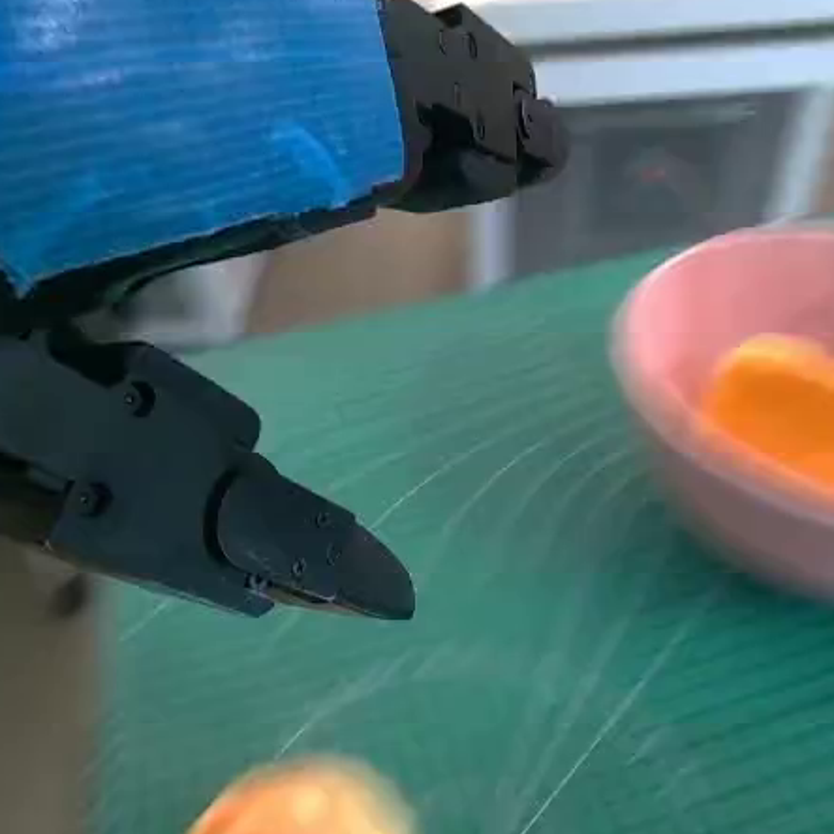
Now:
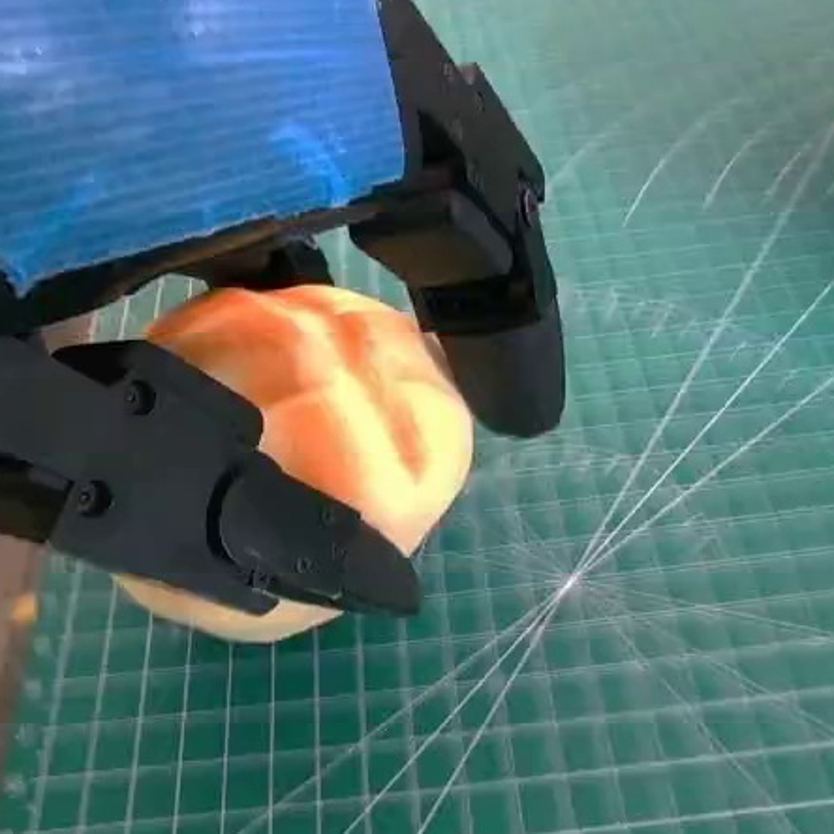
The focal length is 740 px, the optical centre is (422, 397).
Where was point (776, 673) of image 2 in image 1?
out of view
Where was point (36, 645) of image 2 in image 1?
out of view
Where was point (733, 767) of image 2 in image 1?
out of view
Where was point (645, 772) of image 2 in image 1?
out of view
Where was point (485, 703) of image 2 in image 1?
out of view
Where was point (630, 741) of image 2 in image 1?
out of view
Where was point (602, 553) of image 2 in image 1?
out of view
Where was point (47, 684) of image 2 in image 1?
out of view
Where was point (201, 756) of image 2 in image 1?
out of view
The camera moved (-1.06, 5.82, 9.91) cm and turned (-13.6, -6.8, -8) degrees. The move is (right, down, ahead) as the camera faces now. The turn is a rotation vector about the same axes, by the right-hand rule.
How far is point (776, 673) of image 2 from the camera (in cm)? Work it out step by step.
Same point in image 1: out of view, so can't triangulate
Estimated depth ≈ 16.6 cm
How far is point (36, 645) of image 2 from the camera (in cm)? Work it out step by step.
Same point in image 1: out of view, so can't triangulate
Estimated depth ≈ 18.0 cm
